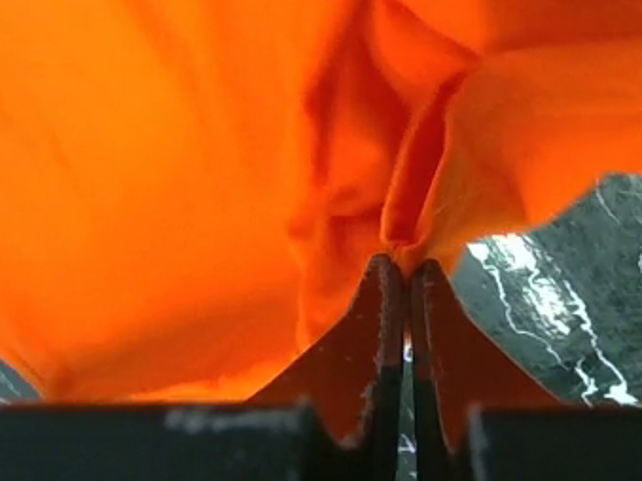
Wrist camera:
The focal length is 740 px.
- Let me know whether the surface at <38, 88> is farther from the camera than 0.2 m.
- Yes.
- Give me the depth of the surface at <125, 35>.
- 26.7 cm.
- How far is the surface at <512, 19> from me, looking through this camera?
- 17.0 cm.
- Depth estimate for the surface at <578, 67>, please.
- 15.9 cm.
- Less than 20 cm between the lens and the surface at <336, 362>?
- Yes.
